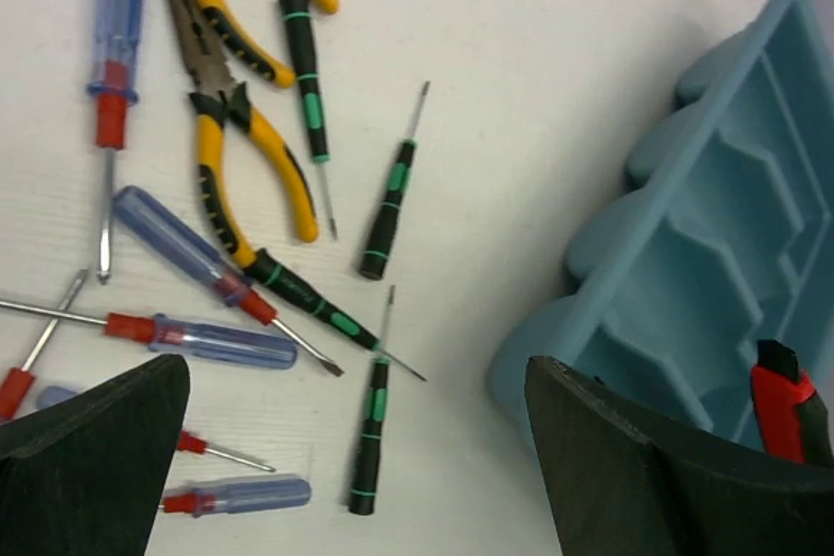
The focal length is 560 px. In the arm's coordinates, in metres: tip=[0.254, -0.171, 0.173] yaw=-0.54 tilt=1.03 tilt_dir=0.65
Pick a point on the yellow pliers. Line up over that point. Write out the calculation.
Yellow pliers: at (221, 16)
Where the gripper would land: (200, 348)
Offset right in the picture ≈ 0.009 m
Offset up in the picture ≈ 0.179 m
Picture right, in the arm's axes = (cos(yaw), sin(yaw)) = (cos(-0.54), sin(-0.54)) = (0.858, -0.514)
Picture up, in the arm's axes = (-sin(yaw), cos(yaw)) = (0.514, 0.858)
Move = offset right · picture right + offset up · picture up = 0.009 · (0.858, -0.514) + 0.179 · (0.514, 0.858) = (0.100, 0.149) m
Goal = tip + move = (0.254, -0.171) + (0.100, 0.149) = (0.354, -0.022) m
Distance to move = √(0.100² + 0.149²) = 0.179 m
Already lined up (within 0.02 m)? 0.179 ≥ 0.02, so no
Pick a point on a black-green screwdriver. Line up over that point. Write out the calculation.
Black-green screwdriver: at (362, 503)
Where the gripper would land: (200, 348)
Offset right in the picture ≈ 0.100 m
Offset up in the picture ≈ -0.097 m
Picture right, in the arm's axes = (cos(yaw), sin(yaw)) = (cos(-0.54), sin(-0.54)) = (0.858, -0.514)
Picture up, in the arm's axes = (-sin(yaw), cos(yaw)) = (0.514, 0.858)
Move = offset right · picture right + offset up · picture up = 0.100 · (0.858, -0.514) + (-0.097) · (0.514, 0.858) = (0.036, -0.135) m
Goal = tip + move = (0.254, -0.171) + (0.036, -0.135) = (0.290, -0.306) m
Distance to move = √(0.036² + (-0.135)²) = 0.140 m
Already lined up (within 0.02 m)? 0.140 ≥ 0.02, so no
